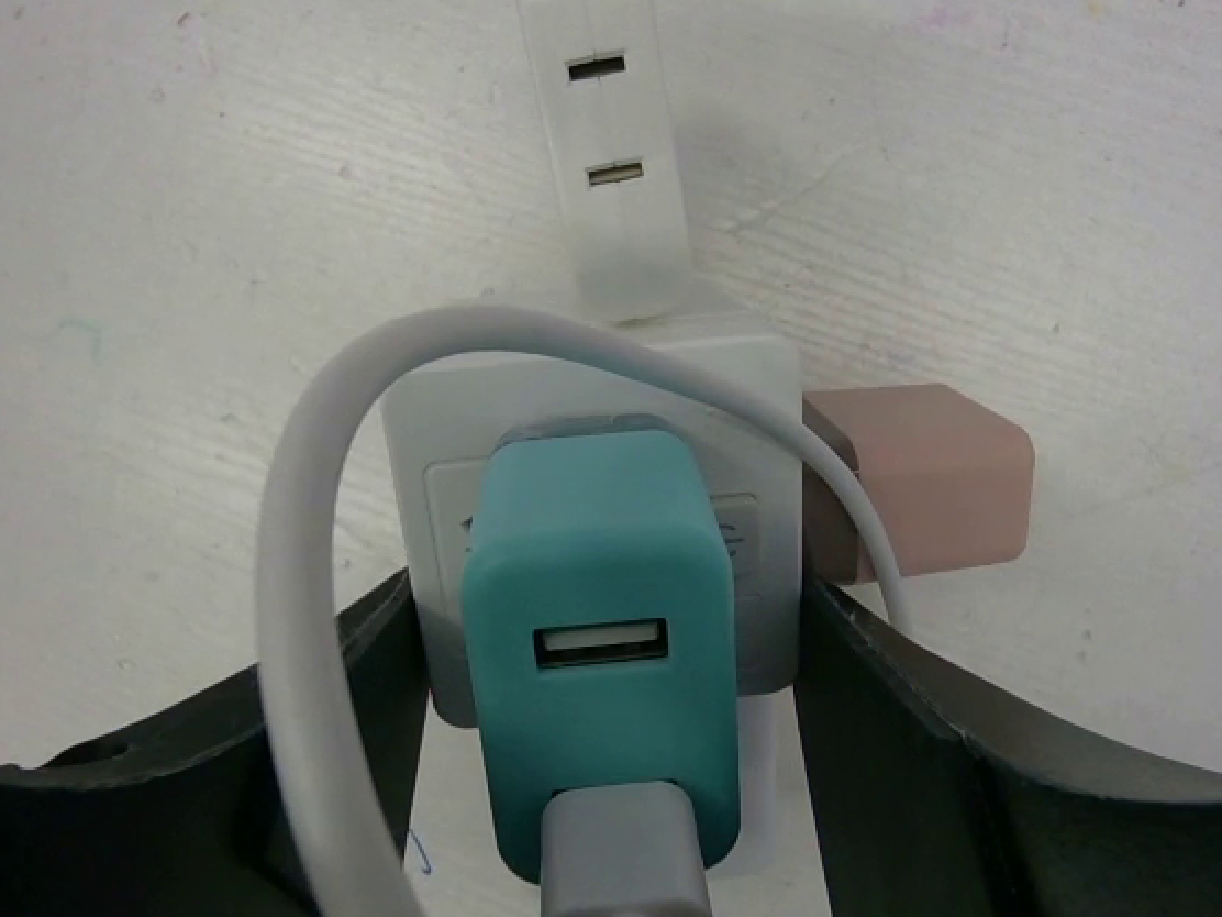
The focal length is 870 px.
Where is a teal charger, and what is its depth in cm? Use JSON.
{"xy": [596, 577], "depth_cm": 9.5}
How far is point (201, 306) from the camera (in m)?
0.212
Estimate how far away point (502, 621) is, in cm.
9.5
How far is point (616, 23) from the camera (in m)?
0.109
